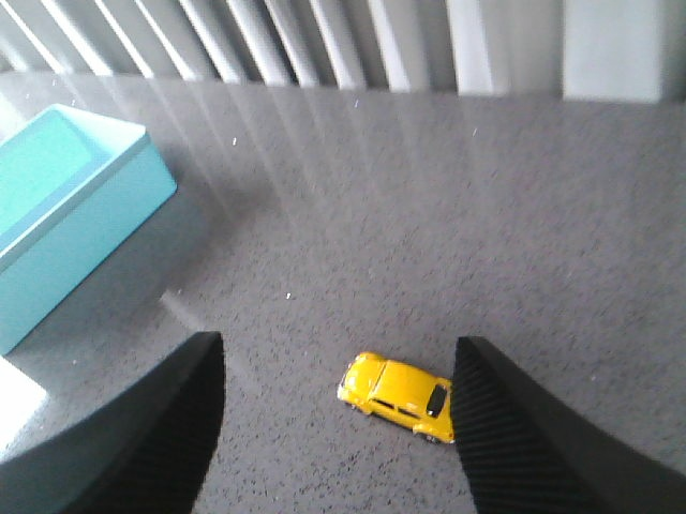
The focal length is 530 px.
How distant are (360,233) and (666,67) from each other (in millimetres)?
370

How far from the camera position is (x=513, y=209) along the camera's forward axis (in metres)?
0.548

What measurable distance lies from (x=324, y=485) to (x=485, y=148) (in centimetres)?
40.8

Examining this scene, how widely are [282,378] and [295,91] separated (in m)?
0.491

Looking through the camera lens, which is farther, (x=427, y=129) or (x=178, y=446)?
(x=427, y=129)

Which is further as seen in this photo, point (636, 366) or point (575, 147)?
point (575, 147)

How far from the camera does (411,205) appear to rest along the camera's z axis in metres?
0.593

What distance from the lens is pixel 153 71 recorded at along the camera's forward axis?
97.7 cm

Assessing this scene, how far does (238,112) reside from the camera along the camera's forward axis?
0.828m

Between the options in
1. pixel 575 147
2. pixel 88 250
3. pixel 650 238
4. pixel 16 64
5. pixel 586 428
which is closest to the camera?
pixel 586 428

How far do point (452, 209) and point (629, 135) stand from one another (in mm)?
206

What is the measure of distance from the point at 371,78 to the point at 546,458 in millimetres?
768

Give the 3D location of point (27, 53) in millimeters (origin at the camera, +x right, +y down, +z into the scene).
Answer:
(-670, -412, 1143)

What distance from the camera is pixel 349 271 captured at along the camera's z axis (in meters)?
0.555

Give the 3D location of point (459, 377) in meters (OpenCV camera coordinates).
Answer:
(0.025, 0.028, 0.111)

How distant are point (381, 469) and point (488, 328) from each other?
15.2cm

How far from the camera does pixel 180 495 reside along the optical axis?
0.293 feet

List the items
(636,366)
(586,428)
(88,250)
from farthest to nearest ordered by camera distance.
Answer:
(88,250), (636,366), (586,428)

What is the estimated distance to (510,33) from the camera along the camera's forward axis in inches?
24.80

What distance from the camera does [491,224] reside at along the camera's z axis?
1.783 ft

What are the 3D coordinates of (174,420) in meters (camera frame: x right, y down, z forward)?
(-0.026, 0.028, 0.084)

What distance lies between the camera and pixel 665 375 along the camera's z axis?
0.402 meters

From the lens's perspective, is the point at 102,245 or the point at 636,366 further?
the point at 102,245
